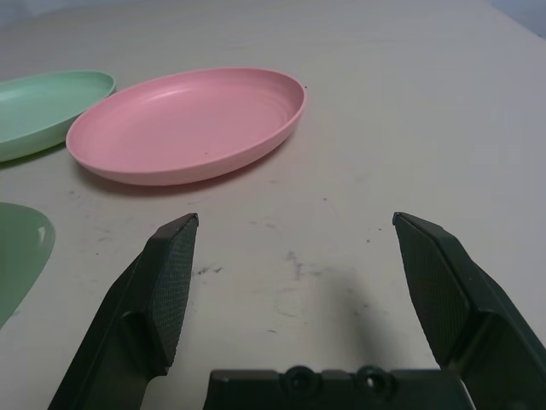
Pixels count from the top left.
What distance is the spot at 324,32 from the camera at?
That's 0.501m.
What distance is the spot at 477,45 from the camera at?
That's 0.402m.
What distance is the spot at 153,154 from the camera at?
That's 0.265m.
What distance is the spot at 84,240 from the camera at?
That's 0.204m.
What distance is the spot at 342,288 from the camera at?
That's 0.165m.
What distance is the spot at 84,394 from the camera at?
That's 0.062m.
